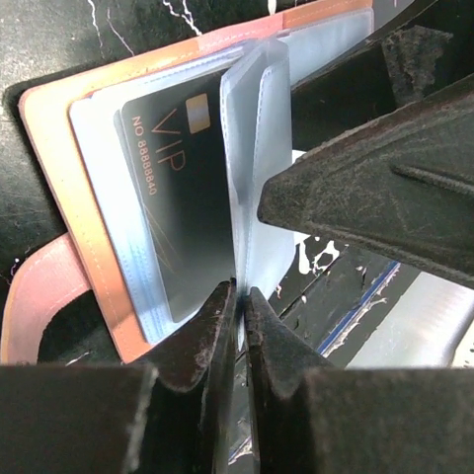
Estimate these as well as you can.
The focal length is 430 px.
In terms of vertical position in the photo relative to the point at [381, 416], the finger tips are further up.
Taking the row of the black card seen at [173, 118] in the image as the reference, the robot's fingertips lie below it.
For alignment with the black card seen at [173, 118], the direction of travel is left.
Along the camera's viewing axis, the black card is 13cm out.
